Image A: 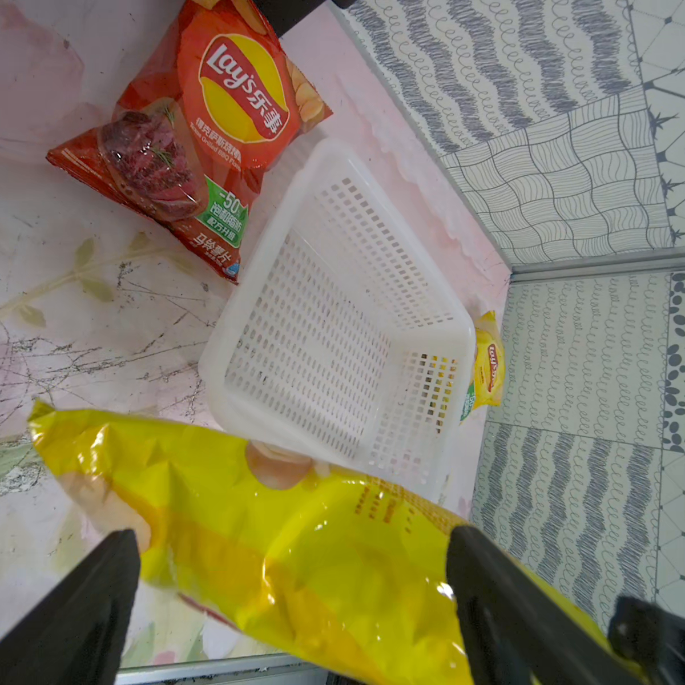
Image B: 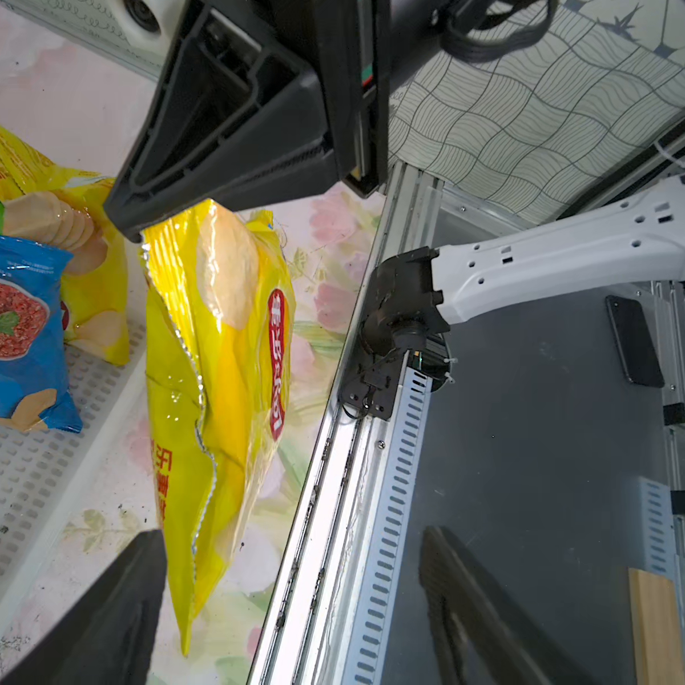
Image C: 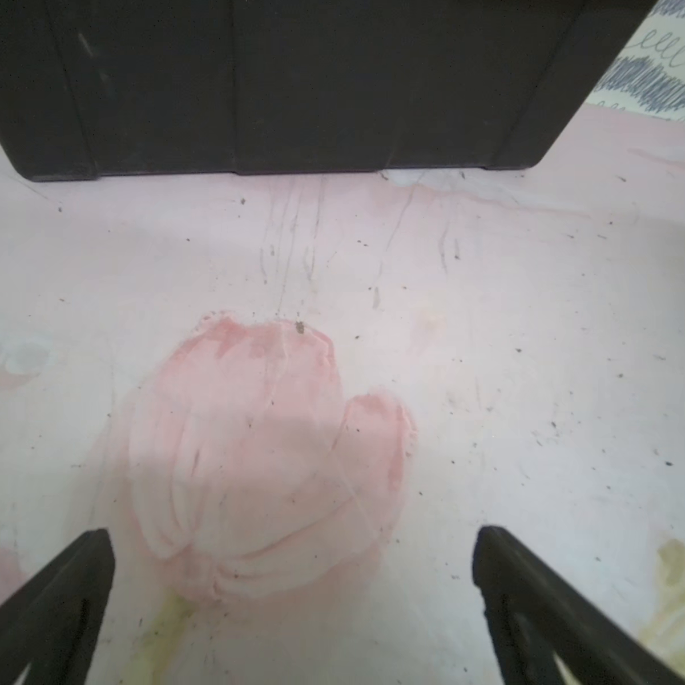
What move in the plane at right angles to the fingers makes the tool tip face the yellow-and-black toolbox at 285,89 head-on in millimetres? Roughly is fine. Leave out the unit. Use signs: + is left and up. [3, 103]
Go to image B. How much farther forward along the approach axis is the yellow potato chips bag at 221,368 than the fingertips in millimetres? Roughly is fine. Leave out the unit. 56
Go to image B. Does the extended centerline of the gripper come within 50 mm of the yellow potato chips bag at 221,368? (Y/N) Y
